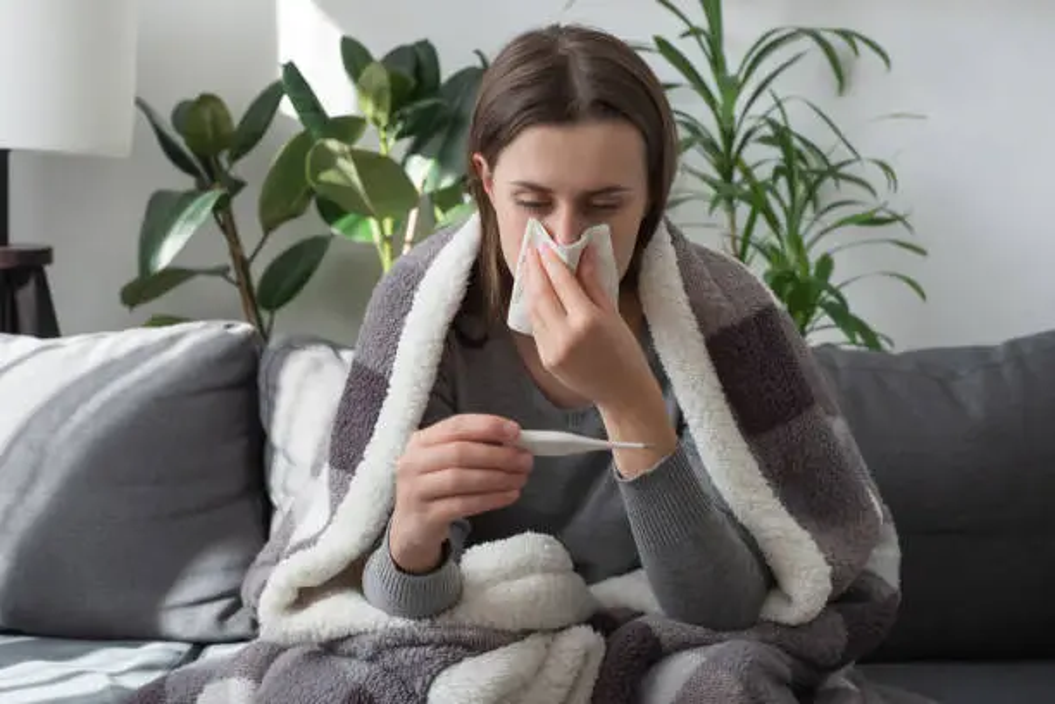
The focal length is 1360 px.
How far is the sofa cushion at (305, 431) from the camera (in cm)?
162.6
